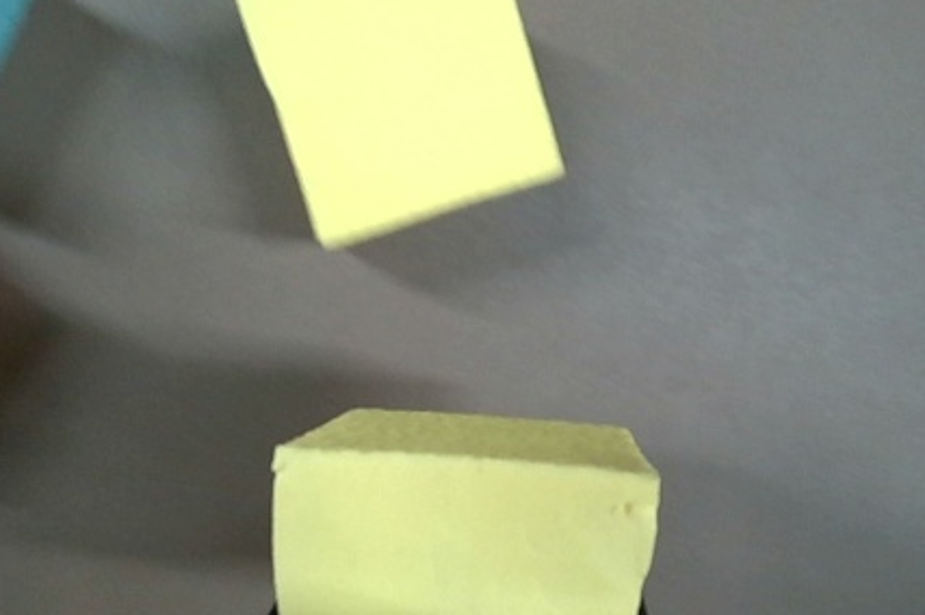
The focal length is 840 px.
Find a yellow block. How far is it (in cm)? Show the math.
Location: (391, 44)
Edges: (280, 113), (524, 38)
Size in the image = sqrt((524 - 280)^2 + (113 - 38)^2) = 255 px
Real size: about 5.7 cm
Depth = focal length * real size / size in the image = 840 * 5.7 / 255 = 18.8 cm
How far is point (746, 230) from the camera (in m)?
0.273
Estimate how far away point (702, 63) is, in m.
0.264
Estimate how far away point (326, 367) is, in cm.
25.2
